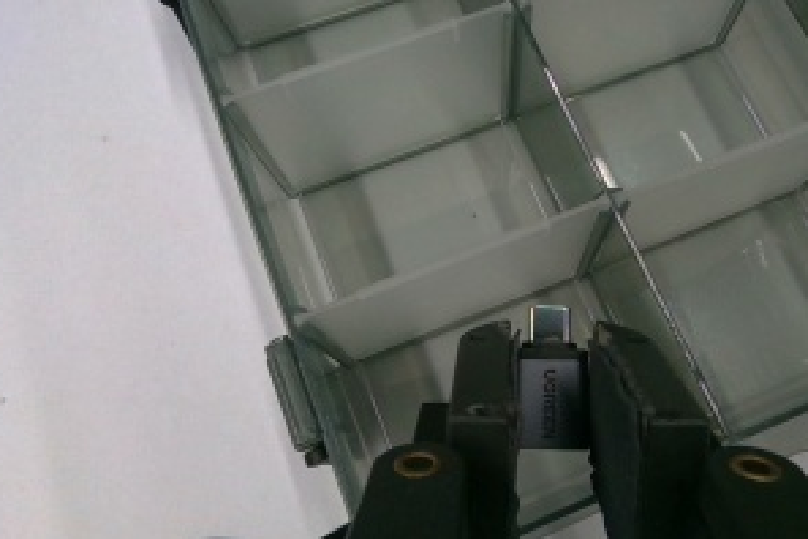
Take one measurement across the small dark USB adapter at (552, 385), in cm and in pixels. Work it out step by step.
Real size: about 2.2 cm
Edge pixels: (552, 306), (552, 447)
Size in the image = 447 - 306 = 141 px
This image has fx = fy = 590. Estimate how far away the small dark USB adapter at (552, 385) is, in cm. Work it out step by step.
Distance from the camera = focal length * real size / size in the image = 590 * 2.2 / 141 = 9.2 cm
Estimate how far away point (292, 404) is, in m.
0.112
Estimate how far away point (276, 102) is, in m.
0.121
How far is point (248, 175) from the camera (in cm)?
11.4
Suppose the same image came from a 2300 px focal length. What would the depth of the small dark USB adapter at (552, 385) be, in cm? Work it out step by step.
Distance from the camera = focal length * real size / size in the image = 2300 * 2.2 / 141 = 35.9 cm
